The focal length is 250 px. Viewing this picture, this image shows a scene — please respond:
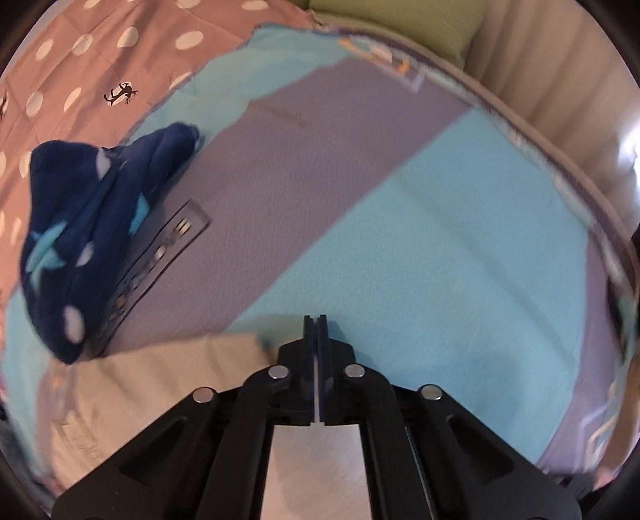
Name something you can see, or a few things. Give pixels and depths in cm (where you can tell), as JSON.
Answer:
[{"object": "beige garment", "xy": [159, 384], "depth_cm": 11.6}, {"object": "brown polka-dot blanket", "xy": [100, 60]}]

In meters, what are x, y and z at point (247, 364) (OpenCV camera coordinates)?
(-0.036, 0.053, 0.116)

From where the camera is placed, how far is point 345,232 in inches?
5.90

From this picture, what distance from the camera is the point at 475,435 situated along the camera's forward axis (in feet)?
0.149

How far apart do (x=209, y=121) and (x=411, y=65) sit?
0.308 meters

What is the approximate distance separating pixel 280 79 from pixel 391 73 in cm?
14.3

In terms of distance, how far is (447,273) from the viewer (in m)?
0.141

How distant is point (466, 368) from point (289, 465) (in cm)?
11.7

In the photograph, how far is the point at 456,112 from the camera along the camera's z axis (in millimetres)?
228

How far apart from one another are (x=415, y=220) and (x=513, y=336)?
0.110m

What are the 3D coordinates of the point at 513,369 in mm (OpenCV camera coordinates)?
(134, 74, 116)

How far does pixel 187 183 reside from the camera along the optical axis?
0.187 m

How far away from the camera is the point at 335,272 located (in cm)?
14.2

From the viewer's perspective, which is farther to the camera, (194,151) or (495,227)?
(194,151)

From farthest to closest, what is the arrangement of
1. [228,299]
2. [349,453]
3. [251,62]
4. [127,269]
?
[251,62] > [127,269] > [228,299] > [349,453]

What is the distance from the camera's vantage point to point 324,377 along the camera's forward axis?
0.080 meters

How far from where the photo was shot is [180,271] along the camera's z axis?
0.149 m

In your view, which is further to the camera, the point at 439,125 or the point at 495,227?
the point at 439,125
